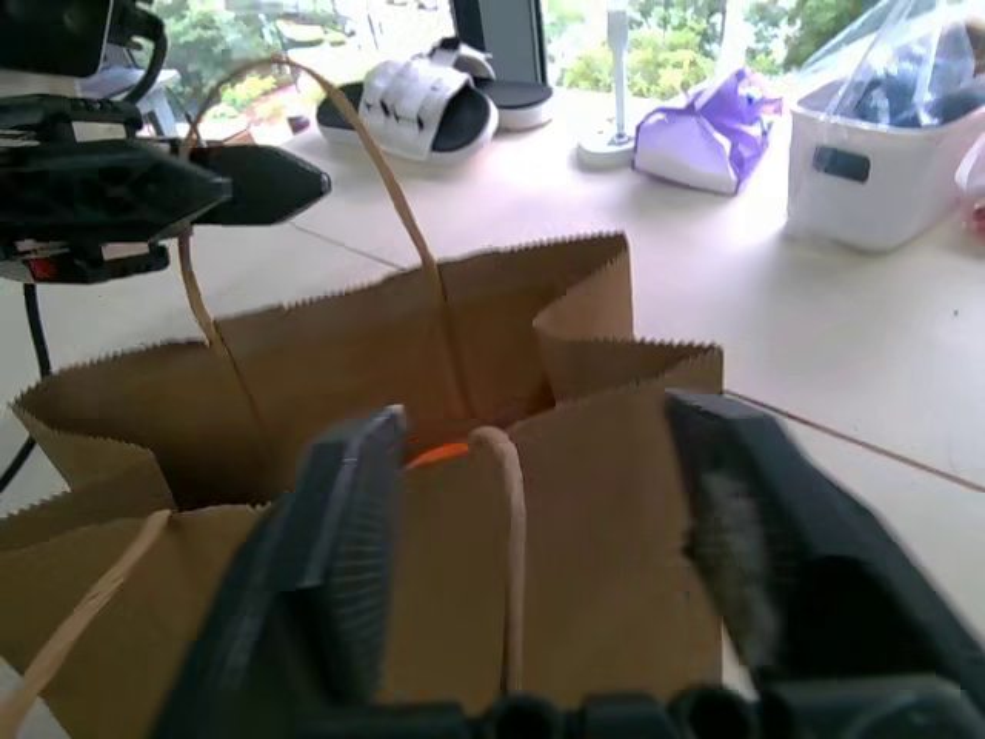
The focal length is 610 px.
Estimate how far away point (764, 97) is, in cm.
48.9
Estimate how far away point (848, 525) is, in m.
0.069
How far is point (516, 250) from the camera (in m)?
0.249
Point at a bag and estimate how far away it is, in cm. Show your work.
Location: (705, 142)
Endpoints: (656, 109), (766, 143)
Size in the image = √((766 - 656)² + (143 - 109)²) = 115 px
Real size ≈ 9.6 cm
Depth = focal length · real size / size in the image = 610 · 9.6 / 115 = 50.9 cm
